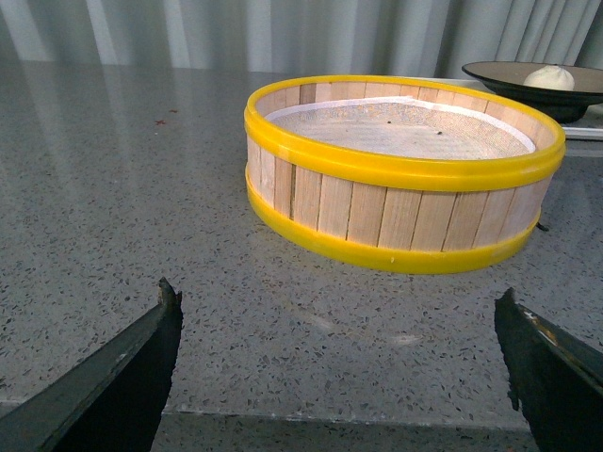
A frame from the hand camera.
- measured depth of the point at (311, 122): 13.6 in
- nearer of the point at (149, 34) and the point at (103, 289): The point at (103, 289)
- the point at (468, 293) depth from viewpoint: 7.9 in
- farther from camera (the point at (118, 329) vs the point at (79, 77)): The point at (79, 77)
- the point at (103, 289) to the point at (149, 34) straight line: 26.4 in
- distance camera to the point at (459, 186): 7.2 in
